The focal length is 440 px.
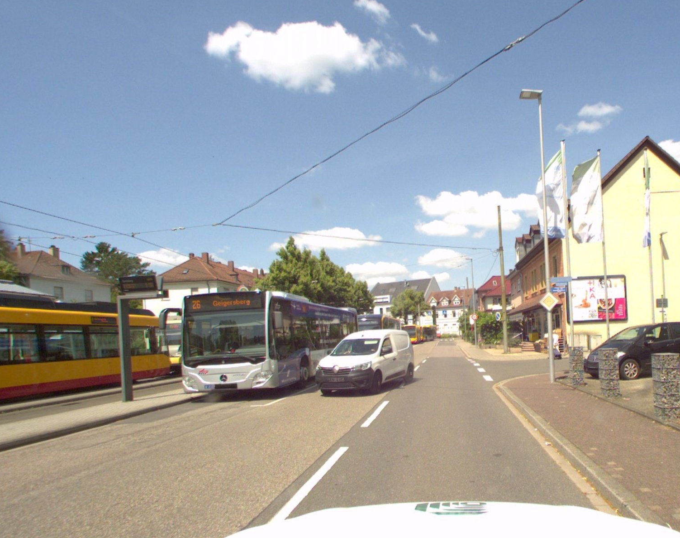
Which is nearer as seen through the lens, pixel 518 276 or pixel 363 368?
pixel 363 368

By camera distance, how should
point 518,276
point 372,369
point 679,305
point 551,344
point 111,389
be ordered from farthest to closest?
point 518,276 > point 679,305 > point 551,344 > point 111,389 > point 372,369

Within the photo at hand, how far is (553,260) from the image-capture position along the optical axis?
1098 inches

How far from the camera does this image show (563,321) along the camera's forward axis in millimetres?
25253

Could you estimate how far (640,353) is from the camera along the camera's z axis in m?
10.4

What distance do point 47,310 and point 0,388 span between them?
118 inches

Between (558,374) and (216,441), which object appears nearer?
(216,441)

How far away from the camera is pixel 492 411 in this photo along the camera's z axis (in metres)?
8.08

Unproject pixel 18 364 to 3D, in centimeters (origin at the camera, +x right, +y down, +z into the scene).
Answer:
(-953, 305, 1594)

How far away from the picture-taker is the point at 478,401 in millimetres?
9575

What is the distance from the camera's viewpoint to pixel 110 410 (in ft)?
36.6

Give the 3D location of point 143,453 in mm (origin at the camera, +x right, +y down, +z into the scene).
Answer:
(-2675, 2586, 6678)

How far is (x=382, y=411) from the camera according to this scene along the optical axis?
876cm

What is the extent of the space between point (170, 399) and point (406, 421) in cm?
754

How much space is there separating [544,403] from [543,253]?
83.4ft

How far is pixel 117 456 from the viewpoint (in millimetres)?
6728

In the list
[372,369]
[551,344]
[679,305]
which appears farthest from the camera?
[679,305]

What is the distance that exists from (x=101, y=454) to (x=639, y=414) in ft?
26.8

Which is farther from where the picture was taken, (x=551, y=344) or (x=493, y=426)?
(x=551, y=344)

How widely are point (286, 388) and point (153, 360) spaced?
948cm

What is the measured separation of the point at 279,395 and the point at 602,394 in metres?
8.70

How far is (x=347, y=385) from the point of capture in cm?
1186

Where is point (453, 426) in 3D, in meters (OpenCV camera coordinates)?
(1.87, 2.57, 6.87)
